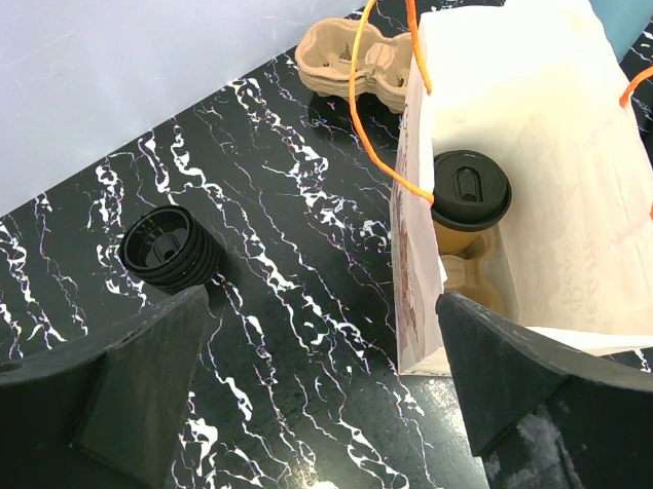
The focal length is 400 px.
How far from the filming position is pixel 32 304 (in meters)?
0.511

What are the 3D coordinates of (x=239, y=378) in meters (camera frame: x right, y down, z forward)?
(-0.099, 0.152, 0.453)

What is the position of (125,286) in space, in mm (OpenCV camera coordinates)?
(-255, 53, 507)

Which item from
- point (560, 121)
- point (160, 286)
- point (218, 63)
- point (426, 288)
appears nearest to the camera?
point (426, 288)

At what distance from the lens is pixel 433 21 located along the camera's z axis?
0.259 meters

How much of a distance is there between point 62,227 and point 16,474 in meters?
0.582

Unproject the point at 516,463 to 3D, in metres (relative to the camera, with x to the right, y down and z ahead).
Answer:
(0.043, 0.050, 0.089)

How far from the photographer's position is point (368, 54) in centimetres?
51.5

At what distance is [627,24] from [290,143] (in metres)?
0.439

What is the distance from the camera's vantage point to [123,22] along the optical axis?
1.490 ft

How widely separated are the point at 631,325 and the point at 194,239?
1.249 feet

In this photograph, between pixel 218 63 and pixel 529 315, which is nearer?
pixel 529 315

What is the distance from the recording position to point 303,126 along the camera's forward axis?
567 millimetres

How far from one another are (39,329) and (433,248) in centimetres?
51.4

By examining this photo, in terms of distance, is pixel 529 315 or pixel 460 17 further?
pixel 529 315

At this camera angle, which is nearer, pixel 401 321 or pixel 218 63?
pixel 401 321

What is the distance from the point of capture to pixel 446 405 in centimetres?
42.2

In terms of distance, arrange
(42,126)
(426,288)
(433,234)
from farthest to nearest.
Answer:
1. (42,126)
2. (426,288)
3. (433,234)

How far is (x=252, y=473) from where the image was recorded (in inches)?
16.39

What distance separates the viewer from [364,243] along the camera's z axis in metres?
0.496

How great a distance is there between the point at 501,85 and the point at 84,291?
0.522 metres

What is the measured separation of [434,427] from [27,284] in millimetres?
536

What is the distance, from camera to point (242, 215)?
20.75 inches
